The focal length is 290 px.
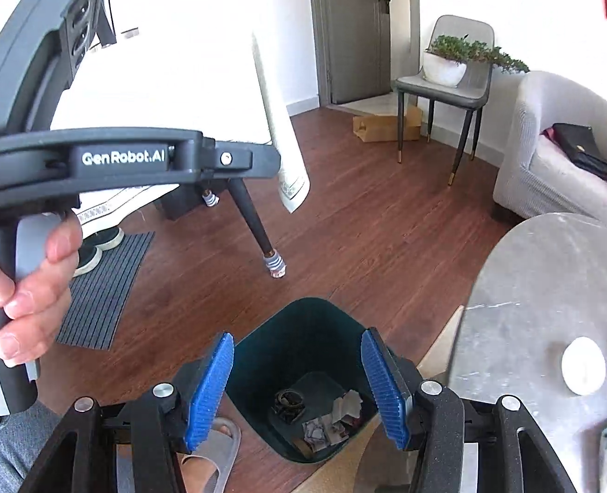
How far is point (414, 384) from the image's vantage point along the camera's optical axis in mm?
80

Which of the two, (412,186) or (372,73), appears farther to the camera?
(372,73)

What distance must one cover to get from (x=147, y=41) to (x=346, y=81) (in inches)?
86.28

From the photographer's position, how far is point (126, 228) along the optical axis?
1147 millimetres

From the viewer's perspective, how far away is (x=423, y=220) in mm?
1018

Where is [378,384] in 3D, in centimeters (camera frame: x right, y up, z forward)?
(2.7, -4.8, 9.0)

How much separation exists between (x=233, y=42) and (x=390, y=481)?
30.90 inches

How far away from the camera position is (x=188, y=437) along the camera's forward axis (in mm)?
60

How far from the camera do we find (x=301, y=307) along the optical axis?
46.7 centimetres

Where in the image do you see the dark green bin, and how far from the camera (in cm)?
[298, 354], 56.3 cm

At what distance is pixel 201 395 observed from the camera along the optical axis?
0.076 meters

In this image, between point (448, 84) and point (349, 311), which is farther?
point (448, 84)

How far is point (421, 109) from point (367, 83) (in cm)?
96.8

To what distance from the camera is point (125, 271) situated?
0.945m

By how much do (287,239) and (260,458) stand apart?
703mm

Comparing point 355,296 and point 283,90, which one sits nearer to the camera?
point 355,296

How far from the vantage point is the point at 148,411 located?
6.1 cm

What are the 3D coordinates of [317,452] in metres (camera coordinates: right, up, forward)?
(0.033, -0.433, 0.484)
